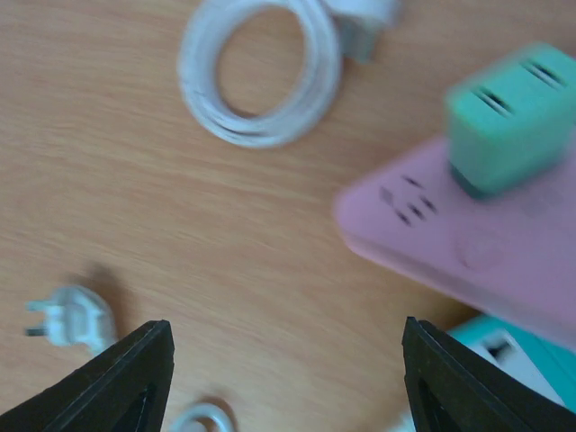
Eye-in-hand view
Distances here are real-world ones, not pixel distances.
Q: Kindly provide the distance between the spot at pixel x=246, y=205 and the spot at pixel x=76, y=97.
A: They're about 0.151 m apart.
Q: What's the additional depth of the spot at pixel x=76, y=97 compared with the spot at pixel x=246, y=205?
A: Depth difference is 0.034 m.
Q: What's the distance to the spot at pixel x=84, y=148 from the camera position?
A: The spot at pixel x=84, y=148 sits about 0.242 m away.
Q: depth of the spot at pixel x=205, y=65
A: Its depth is about 0.222 m.
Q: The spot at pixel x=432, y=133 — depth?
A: About 0.199 m from the camera.
